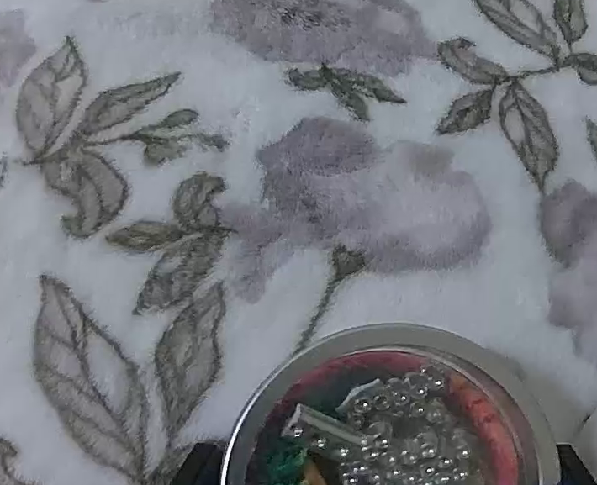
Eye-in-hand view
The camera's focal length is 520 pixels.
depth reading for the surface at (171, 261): 13.7 centimeters.
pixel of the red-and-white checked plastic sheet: No red-and-white checked plastic sheet in view.
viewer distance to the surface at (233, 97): 15.8 centimeters.
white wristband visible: No.
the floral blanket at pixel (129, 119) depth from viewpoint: 15.4 centimeters.
